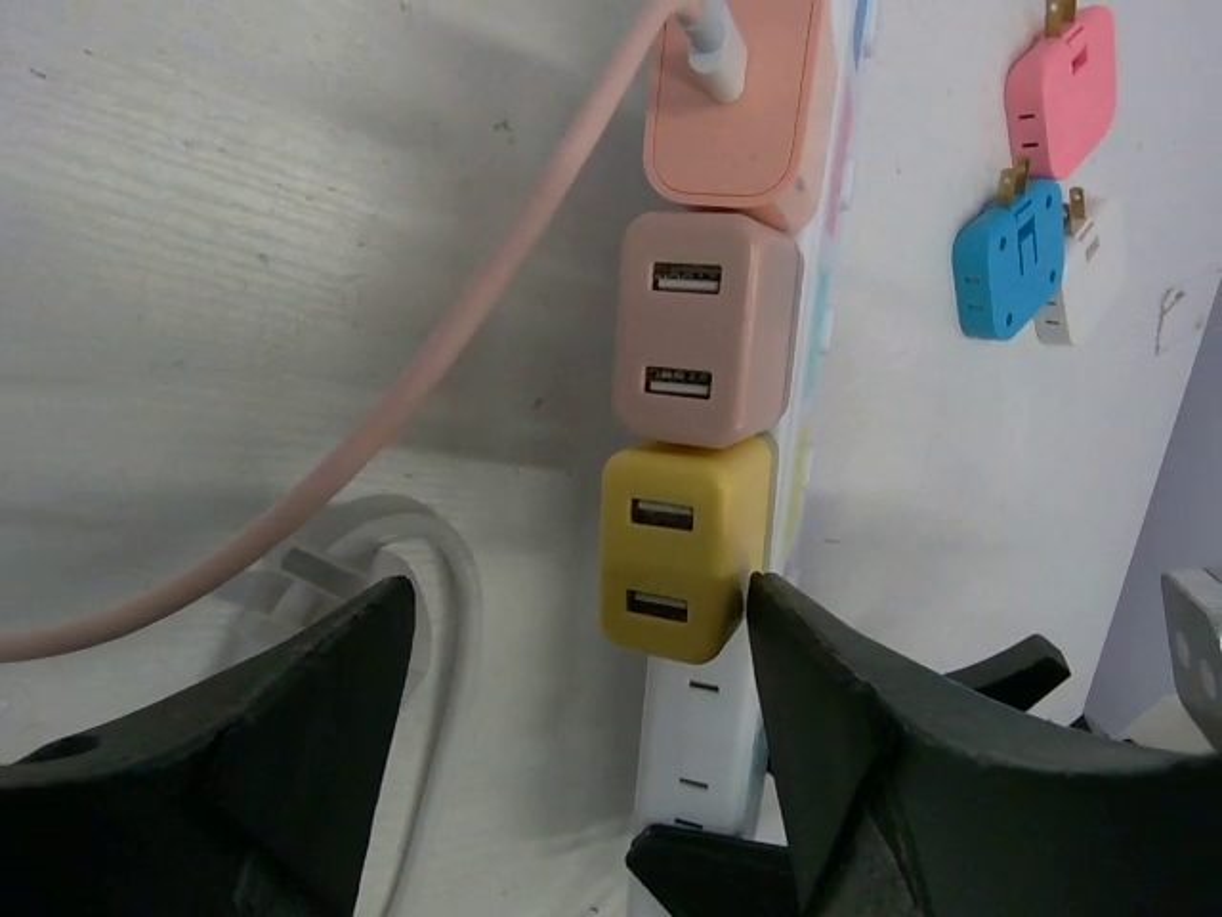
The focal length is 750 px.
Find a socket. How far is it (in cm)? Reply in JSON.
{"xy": [692, 755], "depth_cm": 19.5}
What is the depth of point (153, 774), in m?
0.067
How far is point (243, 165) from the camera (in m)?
0.150
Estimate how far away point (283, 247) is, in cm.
15.8
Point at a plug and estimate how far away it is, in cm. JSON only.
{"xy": [686, 554], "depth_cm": 14.1}
